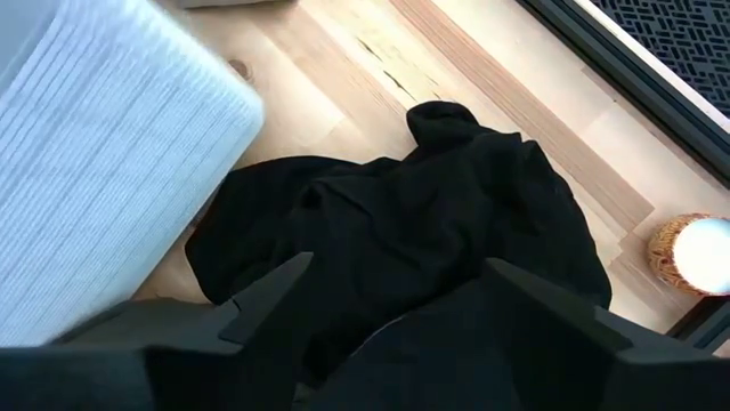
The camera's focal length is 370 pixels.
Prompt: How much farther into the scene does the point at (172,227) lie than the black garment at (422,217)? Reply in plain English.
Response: The depth gap between the black garment at (422,217) and the farther point at (172,227) is 8.3 centimeters.

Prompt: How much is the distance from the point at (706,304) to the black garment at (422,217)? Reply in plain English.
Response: In the real scene, the point at (706,304) and the black garment at (422,217) are separated by 25.3 centimeters, point to point.

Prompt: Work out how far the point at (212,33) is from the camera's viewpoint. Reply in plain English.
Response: The point at (212,33) is at a depth of 36.5 centimeters.

